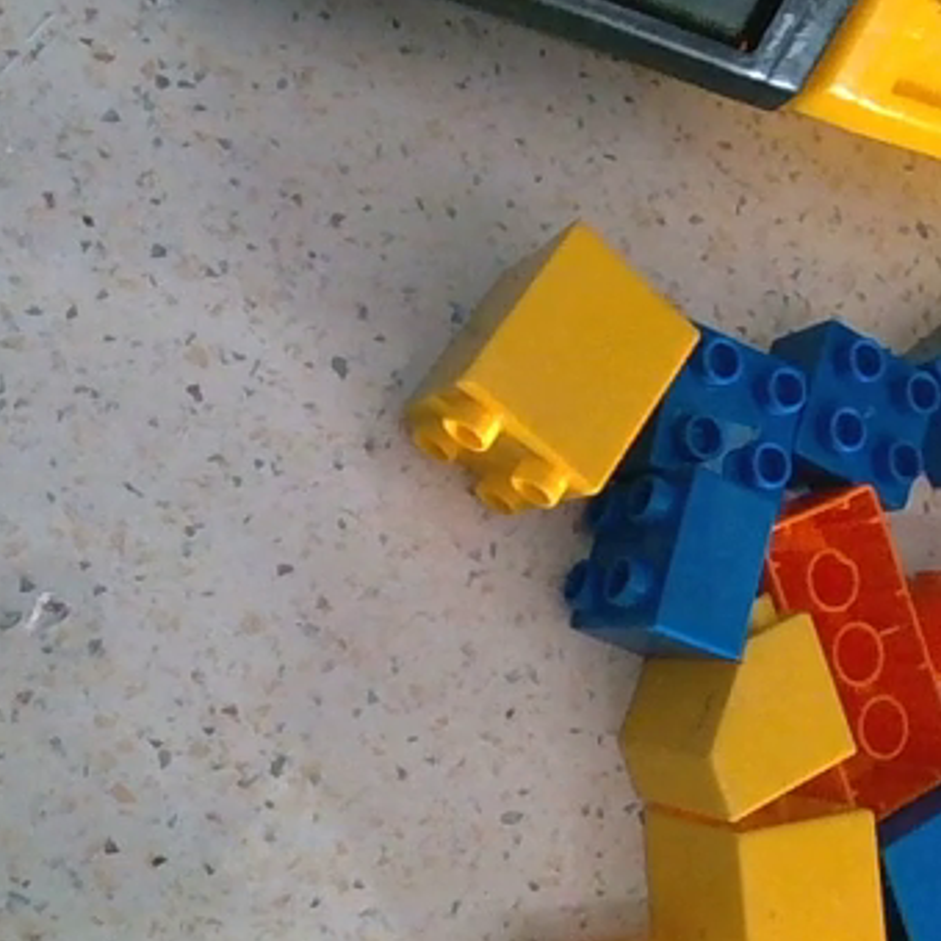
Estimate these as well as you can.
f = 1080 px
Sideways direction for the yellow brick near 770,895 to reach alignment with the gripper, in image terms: left.
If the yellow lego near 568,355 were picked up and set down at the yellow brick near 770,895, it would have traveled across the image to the right.
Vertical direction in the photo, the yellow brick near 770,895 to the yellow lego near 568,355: up.
